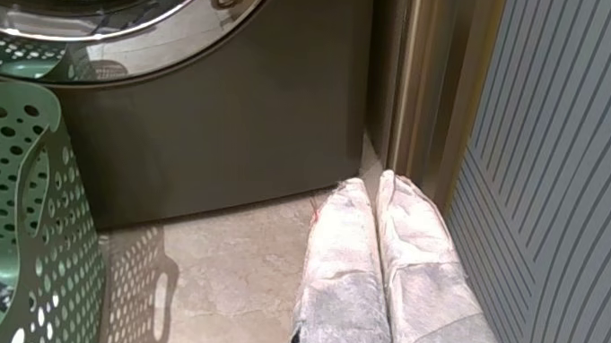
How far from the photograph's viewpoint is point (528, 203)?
34.3 centimetres

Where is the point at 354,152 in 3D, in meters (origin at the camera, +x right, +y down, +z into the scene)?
(0.077, -0.028, 0.914)

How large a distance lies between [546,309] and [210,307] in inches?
22.49

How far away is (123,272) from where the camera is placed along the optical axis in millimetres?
865

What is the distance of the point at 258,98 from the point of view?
77.9 cm

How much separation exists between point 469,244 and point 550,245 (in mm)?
125

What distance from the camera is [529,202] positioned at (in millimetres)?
341

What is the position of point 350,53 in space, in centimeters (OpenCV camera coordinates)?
(5.9, -15.5, 77.6)

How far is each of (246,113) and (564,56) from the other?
0.54m

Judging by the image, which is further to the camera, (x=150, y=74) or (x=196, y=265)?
(x=196, y=265)

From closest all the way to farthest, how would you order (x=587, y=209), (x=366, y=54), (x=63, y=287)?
(x=587, y=209) < (x=63, y=287) < (x=366, y=54)

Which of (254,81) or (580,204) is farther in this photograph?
(254,81)

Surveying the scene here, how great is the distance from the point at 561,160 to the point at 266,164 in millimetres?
597

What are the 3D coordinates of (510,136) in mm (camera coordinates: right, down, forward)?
(128, -21, 358)

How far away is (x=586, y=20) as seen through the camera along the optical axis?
0.27 meters

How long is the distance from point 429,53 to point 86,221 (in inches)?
23.09

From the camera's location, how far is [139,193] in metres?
0.86

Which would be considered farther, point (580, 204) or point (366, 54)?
point (366, 54)

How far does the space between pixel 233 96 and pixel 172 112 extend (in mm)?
82

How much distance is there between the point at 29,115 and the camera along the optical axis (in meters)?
0.71

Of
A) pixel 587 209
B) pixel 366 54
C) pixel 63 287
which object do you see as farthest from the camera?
pixel 366 54

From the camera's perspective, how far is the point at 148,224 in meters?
0.92

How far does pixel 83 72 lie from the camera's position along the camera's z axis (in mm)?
690
